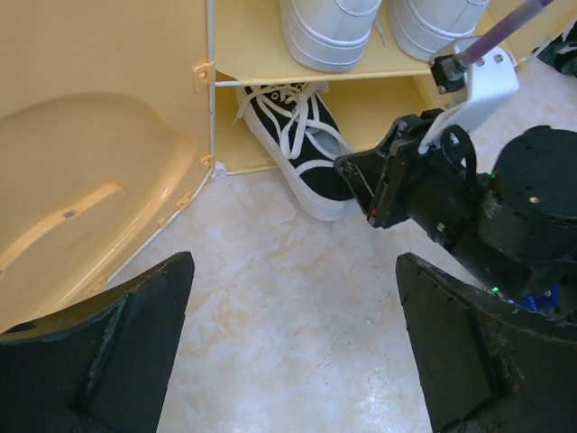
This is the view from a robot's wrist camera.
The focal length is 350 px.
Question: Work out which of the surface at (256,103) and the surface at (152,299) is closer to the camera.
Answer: The surface at (152,299)

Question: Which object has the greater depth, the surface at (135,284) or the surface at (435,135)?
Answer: The surface at (435,135)

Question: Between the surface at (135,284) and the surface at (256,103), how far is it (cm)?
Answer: 32.5 cm

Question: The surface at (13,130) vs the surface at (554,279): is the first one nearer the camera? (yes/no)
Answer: Yes

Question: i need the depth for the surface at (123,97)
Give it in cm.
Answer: 22.6 cm

